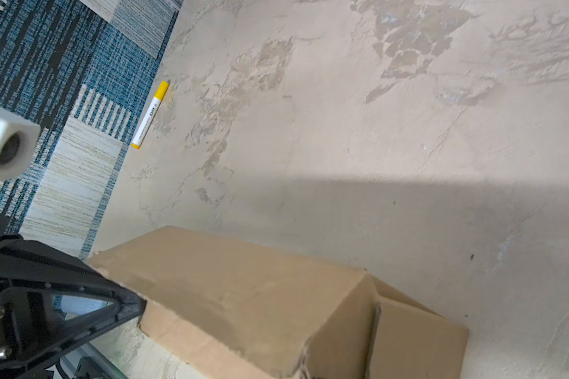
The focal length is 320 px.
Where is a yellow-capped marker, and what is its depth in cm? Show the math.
Pixel: (162, 88)
Opposite edges: (133, 147), (165, 81)
Size in the image = sqrt((165 - 133)**2 + (147 - 81)**2) = 73 px
Actual size ~ 14.2 cm
Distance = focal length * actual size / size in the image = 320 * 14.2 / 73 = 62.2 cm
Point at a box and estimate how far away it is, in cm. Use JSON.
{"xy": [255, 312], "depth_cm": 11.8}
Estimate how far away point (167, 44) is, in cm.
73.5
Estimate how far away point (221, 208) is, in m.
0.44
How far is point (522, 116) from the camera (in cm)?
25.2
